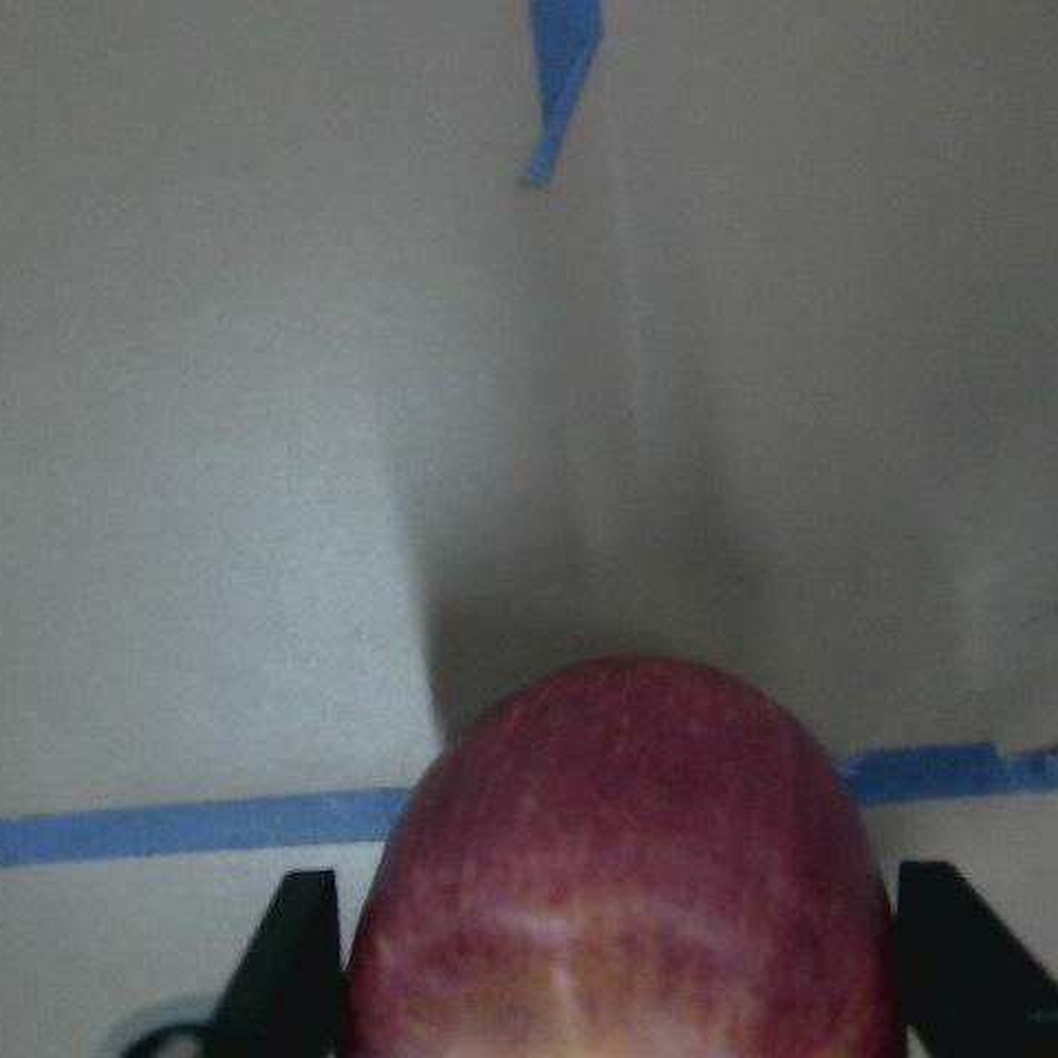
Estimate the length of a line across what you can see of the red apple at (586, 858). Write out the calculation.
Physical span ≈ 7.2 cm
Opposite edges: (382, 858), (873, 858)
Span in the image = 873 - 382 = 491 px
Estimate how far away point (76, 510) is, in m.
0.170
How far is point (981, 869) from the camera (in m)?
0.168
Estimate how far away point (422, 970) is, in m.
0.133
